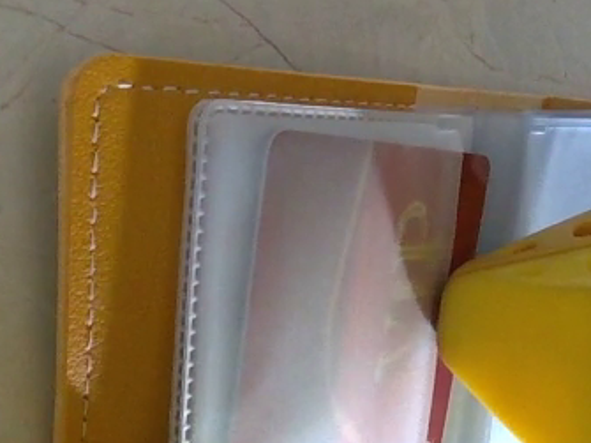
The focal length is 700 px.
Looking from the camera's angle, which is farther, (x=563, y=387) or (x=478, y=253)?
(x=478, y=253)

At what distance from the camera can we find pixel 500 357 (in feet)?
0.351

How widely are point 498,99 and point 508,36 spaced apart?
0.013 m

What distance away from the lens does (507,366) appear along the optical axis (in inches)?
4.16

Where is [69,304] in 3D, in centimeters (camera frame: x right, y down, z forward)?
(-2.6, 1.0, 7.8)

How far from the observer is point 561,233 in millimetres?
120

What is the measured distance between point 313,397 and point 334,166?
0.034 metres

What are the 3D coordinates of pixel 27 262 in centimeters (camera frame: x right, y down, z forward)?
(-3.1, 0.5, 7.9)

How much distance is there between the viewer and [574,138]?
141mm

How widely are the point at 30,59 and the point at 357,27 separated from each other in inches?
2.04

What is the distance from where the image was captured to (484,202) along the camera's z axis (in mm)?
123

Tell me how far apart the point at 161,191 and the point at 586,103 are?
11.7 centimetres

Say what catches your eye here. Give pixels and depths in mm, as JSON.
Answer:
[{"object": "red credit card", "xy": [471, 196], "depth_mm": 120}]

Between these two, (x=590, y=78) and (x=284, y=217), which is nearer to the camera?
(x=284, y=217)

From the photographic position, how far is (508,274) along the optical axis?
0.107 meters

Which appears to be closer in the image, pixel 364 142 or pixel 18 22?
pixel 18 22

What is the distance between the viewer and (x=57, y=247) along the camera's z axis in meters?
0.081

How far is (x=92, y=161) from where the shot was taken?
76mm
